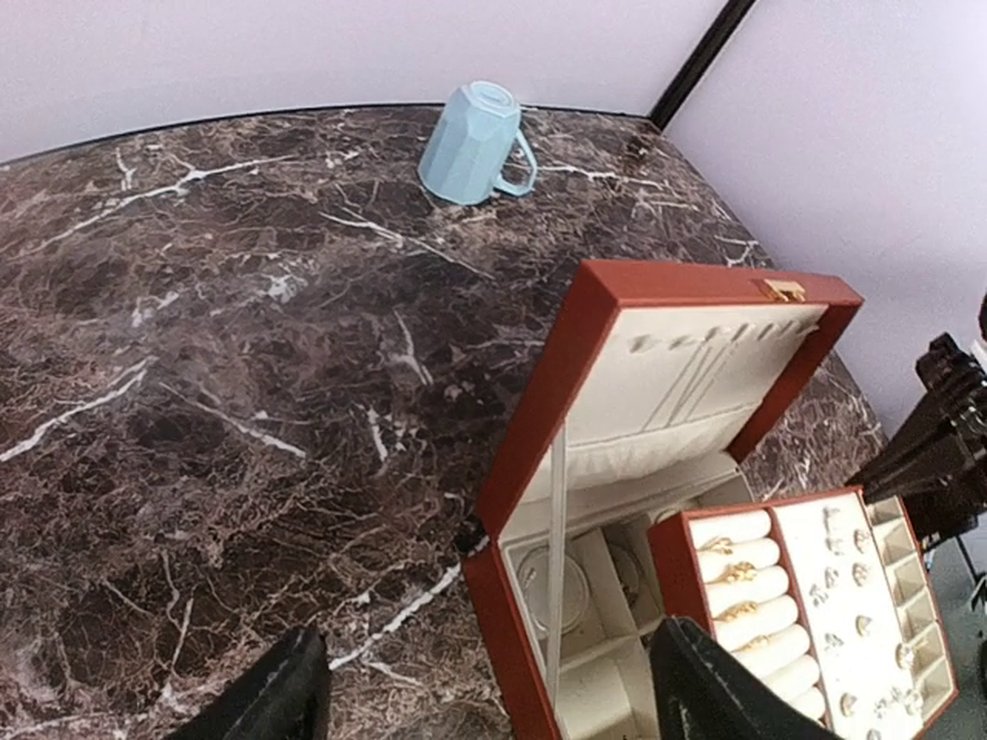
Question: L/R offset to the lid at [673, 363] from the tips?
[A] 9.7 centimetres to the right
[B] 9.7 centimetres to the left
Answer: [A] 9.7 centimetres to the right

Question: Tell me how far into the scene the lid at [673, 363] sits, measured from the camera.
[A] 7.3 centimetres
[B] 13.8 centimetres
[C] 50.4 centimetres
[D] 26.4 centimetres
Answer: [D] 26.4 centimetres

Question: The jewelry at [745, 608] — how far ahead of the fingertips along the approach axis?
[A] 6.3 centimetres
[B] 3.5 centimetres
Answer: [A] 6.3 centimetres

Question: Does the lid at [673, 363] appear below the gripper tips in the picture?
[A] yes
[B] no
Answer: [B] no

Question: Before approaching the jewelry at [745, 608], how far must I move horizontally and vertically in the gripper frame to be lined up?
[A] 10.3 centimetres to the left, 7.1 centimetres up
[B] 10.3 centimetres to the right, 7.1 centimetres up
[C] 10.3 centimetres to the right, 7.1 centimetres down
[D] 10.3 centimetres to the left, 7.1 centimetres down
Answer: [C] 10.3 centimetres to the right, 7.1 centimetres down

